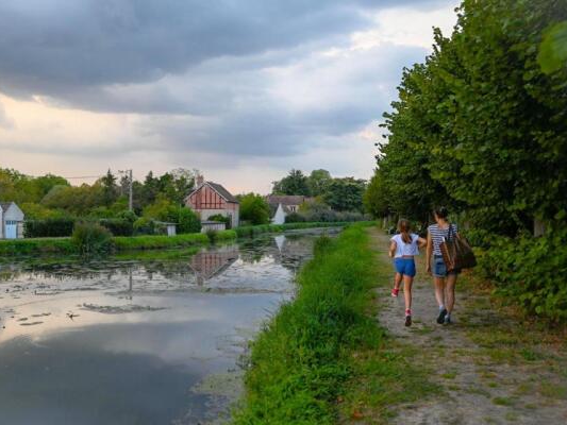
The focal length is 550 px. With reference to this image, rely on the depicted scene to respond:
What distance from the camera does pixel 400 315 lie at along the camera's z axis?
399 inches

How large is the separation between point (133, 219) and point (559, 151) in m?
43.5

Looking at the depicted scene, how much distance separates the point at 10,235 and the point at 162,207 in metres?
13.5

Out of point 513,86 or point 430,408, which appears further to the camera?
point 513,86

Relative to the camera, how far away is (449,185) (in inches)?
456

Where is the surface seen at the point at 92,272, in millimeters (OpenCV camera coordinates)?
(-8796, 2762, 25074)

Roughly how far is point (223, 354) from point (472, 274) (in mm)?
8678

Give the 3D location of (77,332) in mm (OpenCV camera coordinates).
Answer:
(-4696, 2723, 12412)

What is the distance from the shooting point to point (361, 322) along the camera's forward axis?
29.6 ft

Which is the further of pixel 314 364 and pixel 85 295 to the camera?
pixel 85 295

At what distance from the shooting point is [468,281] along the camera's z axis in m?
15.1

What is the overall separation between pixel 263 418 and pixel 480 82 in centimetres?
537

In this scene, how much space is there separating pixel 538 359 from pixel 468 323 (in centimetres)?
236

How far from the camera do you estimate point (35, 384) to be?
8703 mm

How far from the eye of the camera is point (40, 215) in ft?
174

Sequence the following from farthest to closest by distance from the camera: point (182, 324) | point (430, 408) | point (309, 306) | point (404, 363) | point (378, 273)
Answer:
point (378, 273)
point (182, 324)
point (309, 306)
point (404, 363)
point (430, 408)

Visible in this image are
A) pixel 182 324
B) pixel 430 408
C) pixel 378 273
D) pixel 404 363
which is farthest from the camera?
pixel 378 273

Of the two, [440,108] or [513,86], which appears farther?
[440,108]

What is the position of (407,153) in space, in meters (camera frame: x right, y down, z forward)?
(3.61, -1.71, 16.09)

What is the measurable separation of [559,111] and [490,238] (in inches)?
167

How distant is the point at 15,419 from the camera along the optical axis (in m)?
7.38

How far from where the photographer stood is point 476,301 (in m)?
11.6

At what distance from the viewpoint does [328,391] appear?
6.15m
